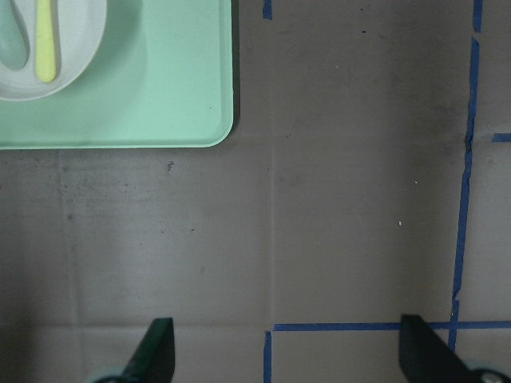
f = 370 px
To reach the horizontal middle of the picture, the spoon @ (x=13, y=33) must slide right.
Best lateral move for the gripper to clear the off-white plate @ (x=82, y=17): right.
